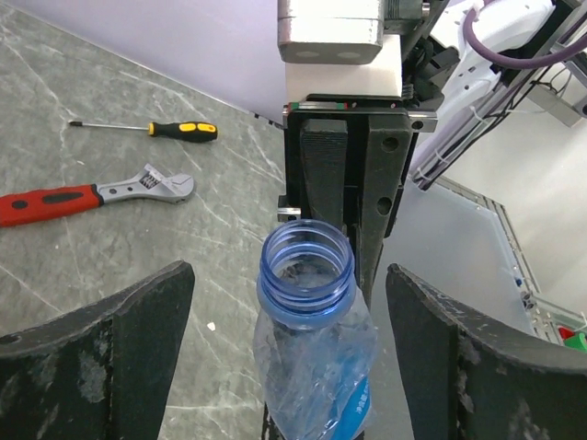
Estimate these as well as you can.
If each half of the frame held a separate inventory, which half's inventory, right or left, would be missing the red-handled wrench at (17, 209)? -> right
After rotating the frame by 180°, which direction from the bottle at (315, 303), right or left, would you look to find the red-handled wrench at (17, 209)? -> right
Cropping in from just one edge, from which edge, bottom or top, would the bottle at (315, 303) survive longer than the red-handled wrench at (17, 209)? -> top
If the robot collected items in top-down order as shown in the photo, which of the red-handled wrench at (17, 209) or the bottle at (315, 303) would be collected later? -> the bottle
